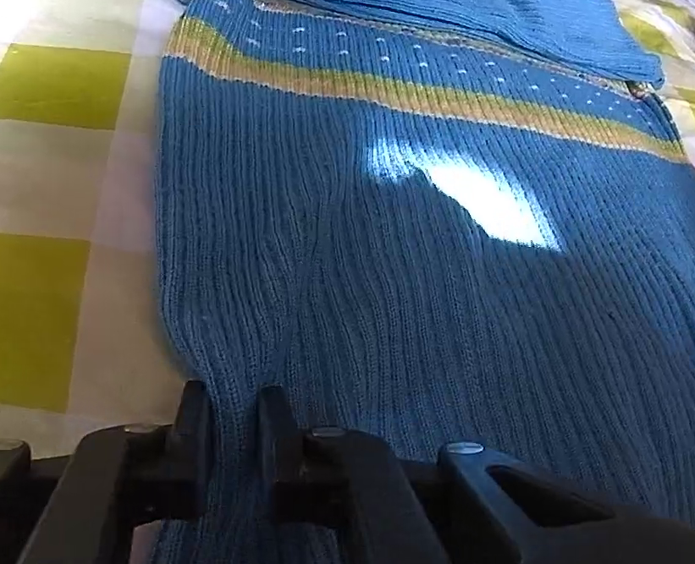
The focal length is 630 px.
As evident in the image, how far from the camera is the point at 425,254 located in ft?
0.715

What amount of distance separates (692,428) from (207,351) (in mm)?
170

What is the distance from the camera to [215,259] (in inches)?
7.54

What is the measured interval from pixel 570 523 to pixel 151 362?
0.125 meters

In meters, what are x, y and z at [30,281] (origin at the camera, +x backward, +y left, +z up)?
(-0.170, 0.093, 0.000)

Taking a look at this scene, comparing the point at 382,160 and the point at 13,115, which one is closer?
the point at 13,115

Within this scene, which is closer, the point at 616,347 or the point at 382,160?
the point at 616,347

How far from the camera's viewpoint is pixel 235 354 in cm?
16.8

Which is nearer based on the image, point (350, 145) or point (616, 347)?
point (616, 347)

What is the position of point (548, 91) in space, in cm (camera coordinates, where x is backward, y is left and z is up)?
(-33.3, -11.6, 10.4)

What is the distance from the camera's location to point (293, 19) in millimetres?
291

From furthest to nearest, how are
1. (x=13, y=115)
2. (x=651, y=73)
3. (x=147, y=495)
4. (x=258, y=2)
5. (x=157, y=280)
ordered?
(x=651, y=73), (x=258, y=2), (x=13, y=115), (x=157, y=280), (x=147, y=495)

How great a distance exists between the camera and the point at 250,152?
8.91 inches

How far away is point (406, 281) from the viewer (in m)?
0.205

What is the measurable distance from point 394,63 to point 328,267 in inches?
5.60

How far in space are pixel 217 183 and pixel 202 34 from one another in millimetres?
84

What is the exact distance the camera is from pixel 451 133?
0.277 metres

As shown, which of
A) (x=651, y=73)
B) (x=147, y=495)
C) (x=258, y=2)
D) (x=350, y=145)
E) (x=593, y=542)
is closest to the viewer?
(x=593, y=542)

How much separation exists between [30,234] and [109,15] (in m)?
0.142

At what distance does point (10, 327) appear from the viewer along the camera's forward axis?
0.525 feet

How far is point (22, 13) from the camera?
0.813 feet

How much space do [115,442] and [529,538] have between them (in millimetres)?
63

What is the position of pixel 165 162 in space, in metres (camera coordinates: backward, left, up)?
(-0.209, 0.062, 0.041)
